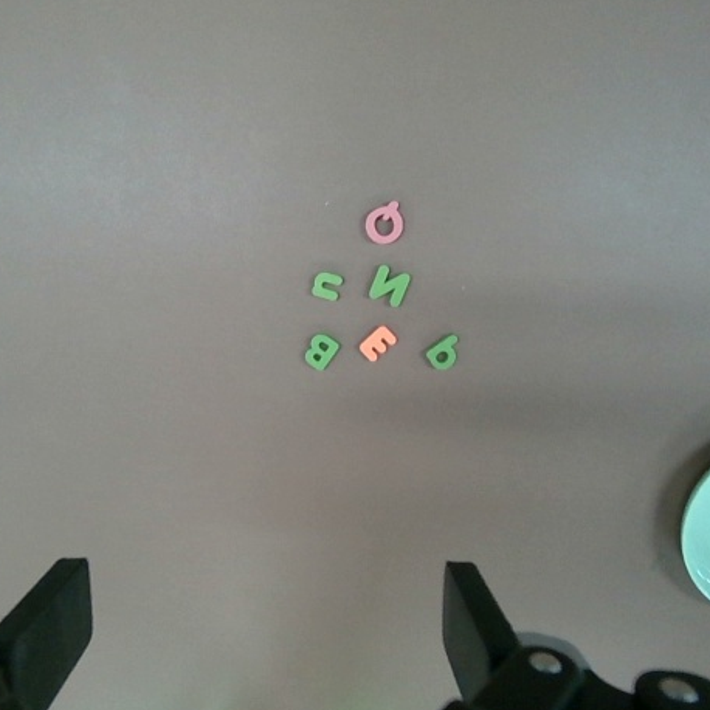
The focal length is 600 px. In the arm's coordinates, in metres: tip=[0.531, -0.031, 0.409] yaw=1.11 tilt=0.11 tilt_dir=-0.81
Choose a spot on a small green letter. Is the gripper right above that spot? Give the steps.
Small green letter: pixel (321, 352)
Going straight down, the gripper lands at: (309, 352)
Error right in the picture ~ 0.013 m
Error up in the picture ~ 0.000 m
Picture right, in the arm's axes = (cos(yaw), sin(yaw)) = (cos(1.11), sin(1.11)) = (0.445, 0.896)
Picture up, in the arm's axes = (-sin(yaw), cos(yaw)) = (-0.896, 0.445)
Move = error right * picture right + error up * picture up = 0.013 * (0.445, 0.896) + 0.000 * (-0.896, 0.445) = (0.006, 0.012) m
New position = tip + move = (0.531, -0.031) + (0.006, 0.012) = (0.537, -0.019) m
Length of the move = sqrt(0.006**2 + 0.012**2) = 0.013 m
Lined up (within 0.02 m)? 0.013 < 0.02, so yes
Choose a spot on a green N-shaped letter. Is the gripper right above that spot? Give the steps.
Green N-shaped letter: pixel (383, 284)
Going straight down, the gripper lands at: (309, 352)
Error right in the picture ~ 0.069 m
Error up in the picture ~ 0.062 m
Picture right, in the arm's axes = (cos(yaw), sin(yaw)) = (cos(1.11), sin(1.11)) = (0.445, 0.896)
Picture up, in the arm's axes = (-sin(yaw), cos(yaw)) = (-0.896, 0.445)
Move = error right * picture right + error up * picture up = 0.069 * (0.445, 0.896) + 0.062 * (-0.896, 0.445) = (-0.025, 0.089) m
New position = tip + move = (0.531, -0.031) + (-0.025, 0.089) = (0.506, 0.058) m
Length of the move = sqrt((-0.025)**2 + 0.089**2) = 0.092 m
Lined up (within 0.02 m)? 0.092 >= 0.02, so no
